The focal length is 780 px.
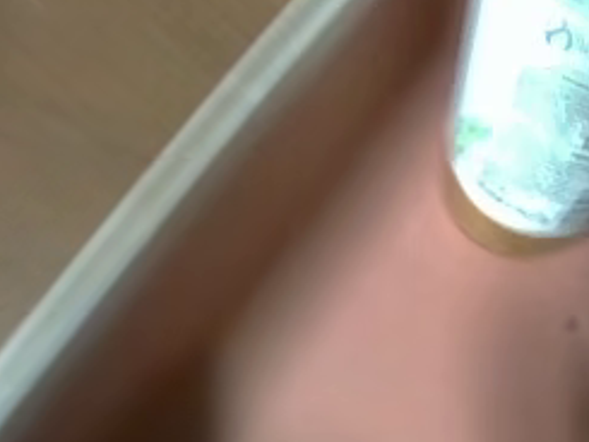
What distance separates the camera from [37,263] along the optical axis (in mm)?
232

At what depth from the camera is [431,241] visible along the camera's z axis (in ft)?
0.744

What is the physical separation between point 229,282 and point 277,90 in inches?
2.90

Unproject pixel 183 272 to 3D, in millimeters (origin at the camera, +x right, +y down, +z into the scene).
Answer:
(-25, 13, 196)

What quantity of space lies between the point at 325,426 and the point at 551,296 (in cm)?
7.5

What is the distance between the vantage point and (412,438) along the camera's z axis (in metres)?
0.209

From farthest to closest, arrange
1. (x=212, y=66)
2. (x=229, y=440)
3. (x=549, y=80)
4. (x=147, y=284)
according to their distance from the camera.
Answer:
(x=212, y=66)
(x=229, y=440)
(x=147, y=284)
(x=549, y=80)

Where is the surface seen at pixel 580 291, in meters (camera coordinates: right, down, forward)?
(0.084, 0.021, 0.219)

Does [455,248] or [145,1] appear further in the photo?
[145,1]

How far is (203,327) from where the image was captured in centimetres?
22.0

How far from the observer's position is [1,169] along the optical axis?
0.242 metres

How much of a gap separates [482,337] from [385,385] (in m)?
0.031

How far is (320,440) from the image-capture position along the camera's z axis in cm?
21.1

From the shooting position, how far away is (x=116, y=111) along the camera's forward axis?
24.6 centimetres

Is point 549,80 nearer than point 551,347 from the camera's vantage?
Yes

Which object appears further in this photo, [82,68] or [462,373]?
[82,68]

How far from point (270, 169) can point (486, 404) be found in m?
0.089

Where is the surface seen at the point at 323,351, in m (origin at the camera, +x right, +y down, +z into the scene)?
(0.009, 0.037, 0.218)

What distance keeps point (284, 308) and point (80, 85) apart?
9.1cm

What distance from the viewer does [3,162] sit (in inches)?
9.54

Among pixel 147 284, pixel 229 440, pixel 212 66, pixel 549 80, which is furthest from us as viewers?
pixel 212 66

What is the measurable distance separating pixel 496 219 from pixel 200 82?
0.335 feet

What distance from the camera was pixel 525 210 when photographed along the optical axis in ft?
0.604
